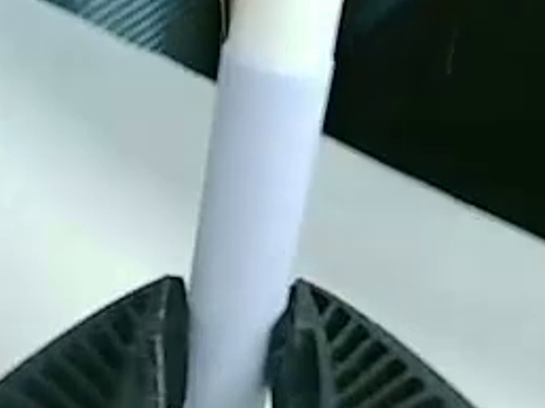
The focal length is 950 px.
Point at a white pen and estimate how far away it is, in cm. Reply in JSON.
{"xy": [254, 157], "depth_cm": 12.3}
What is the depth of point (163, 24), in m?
1.43
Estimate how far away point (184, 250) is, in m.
0.46
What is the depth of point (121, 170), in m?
0.50
